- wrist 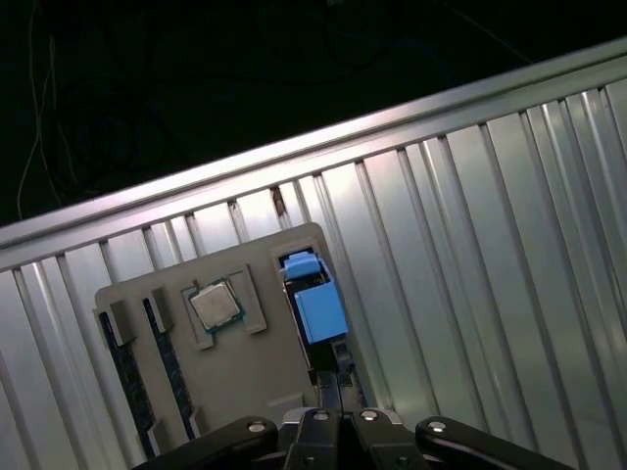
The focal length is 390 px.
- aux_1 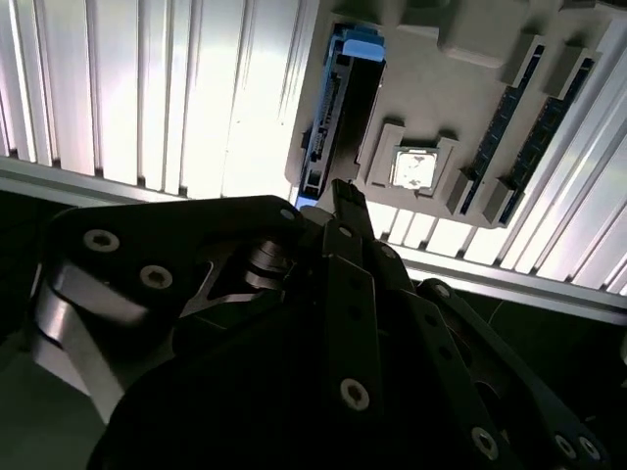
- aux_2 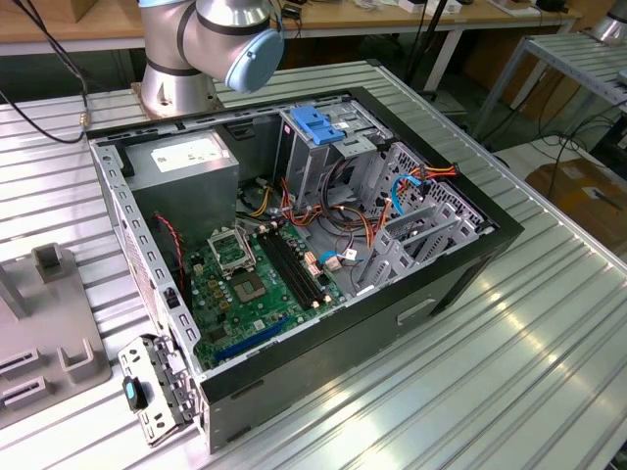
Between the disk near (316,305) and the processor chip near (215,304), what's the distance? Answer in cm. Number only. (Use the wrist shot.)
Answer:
16.1
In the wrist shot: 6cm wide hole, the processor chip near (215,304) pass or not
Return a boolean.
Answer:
true
